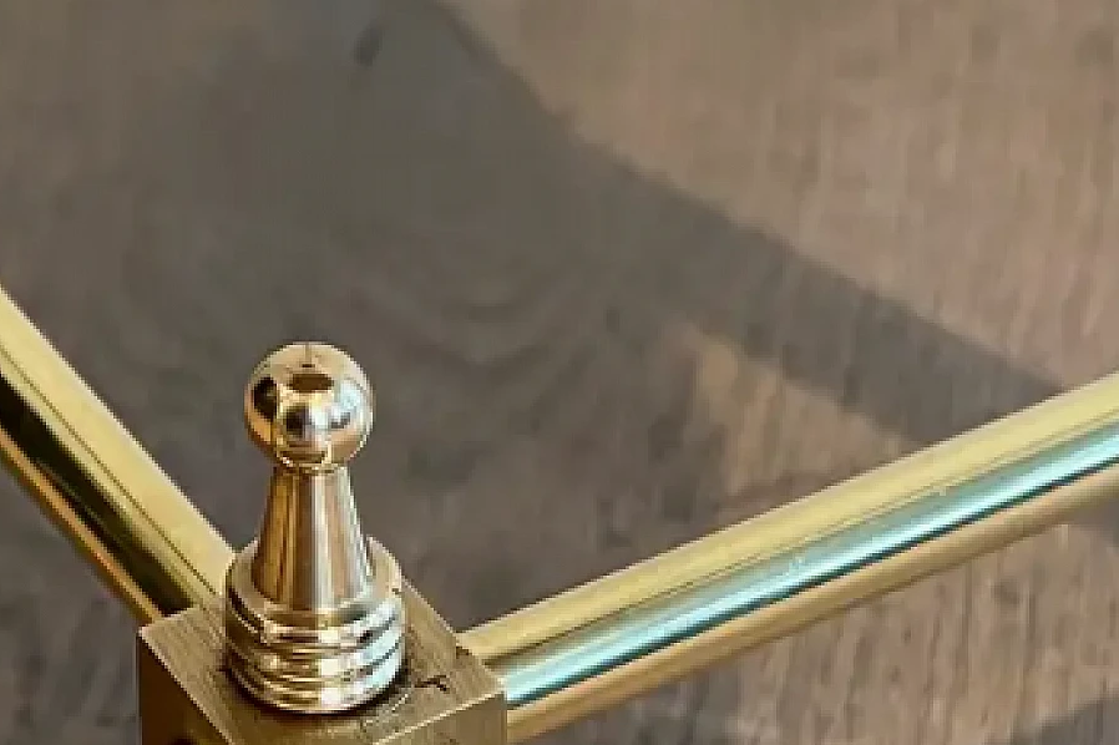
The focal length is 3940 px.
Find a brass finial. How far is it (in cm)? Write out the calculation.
Location: (314, 547)
Edges: (305, 341), (318, 709)
Span in pixels = √((318 − 305)² + (709 − 341)²) = 368 px
Actual span ≈ 2.9 cm
Depth = focal length × actual span / span in pixels = 3940 × 2.9 / 368 = 31.0 cm
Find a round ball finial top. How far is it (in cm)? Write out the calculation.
Location: (309, 406)
Edges: (274, 350), (343, 464)
Span in pixels = √((343 − 274)² + (464 − 350)²) = 133 px
Actual span ≈ 1.0 cm
Depth = focal length × actual span / span in pixels = 3940 × 1.0 / 133 = 29.6 cm
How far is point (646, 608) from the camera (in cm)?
34.0
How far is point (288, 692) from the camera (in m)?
0.319
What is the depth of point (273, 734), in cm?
31.9
